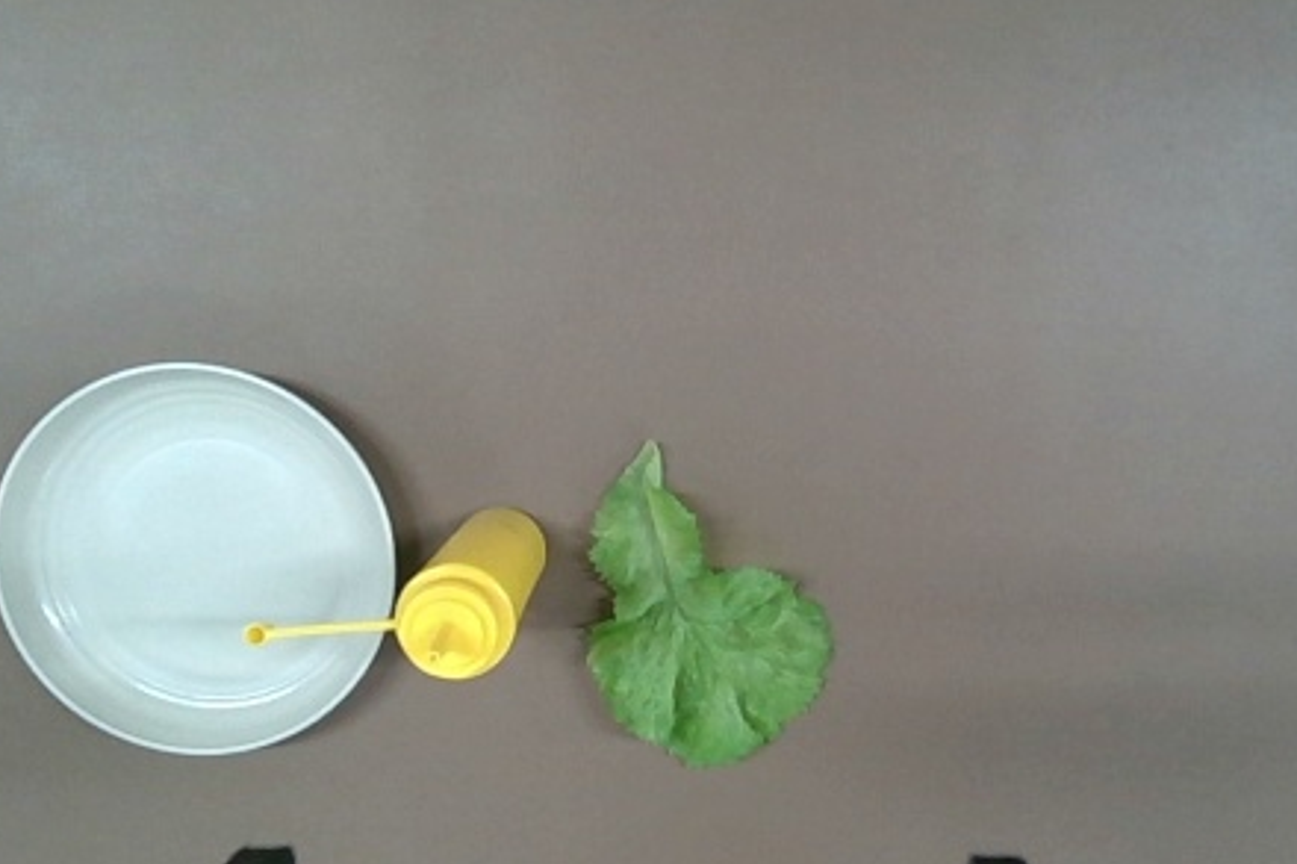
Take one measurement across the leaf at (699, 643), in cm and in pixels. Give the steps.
True size ≈ 13.8 cm
Edges: (593, 541), (782, 723)
Apparent size = √((782 − 593)² + (723 − 541)²) = 262 px
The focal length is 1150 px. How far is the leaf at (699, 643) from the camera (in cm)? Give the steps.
Depth = focal length × true size / apparent size = 1150 × 13.8 / 262 = 60.6 cm
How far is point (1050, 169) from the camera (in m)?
0.58
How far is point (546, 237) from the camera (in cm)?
57.3
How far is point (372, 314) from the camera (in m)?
0.57
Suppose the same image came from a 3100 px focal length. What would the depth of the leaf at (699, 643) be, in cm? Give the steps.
Depth = focal length × true size / apparent size = 3100 × 13.8 / 262 = 163.3 cm
